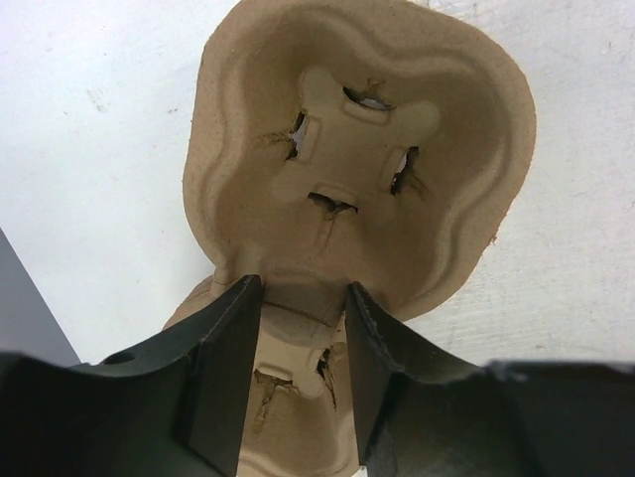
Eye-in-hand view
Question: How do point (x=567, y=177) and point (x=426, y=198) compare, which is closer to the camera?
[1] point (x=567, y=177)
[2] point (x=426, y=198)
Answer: 2

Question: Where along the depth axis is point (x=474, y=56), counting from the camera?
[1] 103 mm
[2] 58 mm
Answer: 1

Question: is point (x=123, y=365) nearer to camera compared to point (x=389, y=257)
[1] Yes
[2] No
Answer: 1

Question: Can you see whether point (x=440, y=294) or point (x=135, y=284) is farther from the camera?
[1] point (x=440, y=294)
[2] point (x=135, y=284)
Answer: 2

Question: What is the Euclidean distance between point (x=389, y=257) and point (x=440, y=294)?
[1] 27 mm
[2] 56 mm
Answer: 1

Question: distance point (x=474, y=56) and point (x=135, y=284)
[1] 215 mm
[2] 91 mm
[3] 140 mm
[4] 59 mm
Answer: 1

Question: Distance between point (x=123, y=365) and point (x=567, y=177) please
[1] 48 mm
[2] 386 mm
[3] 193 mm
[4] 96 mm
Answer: 3

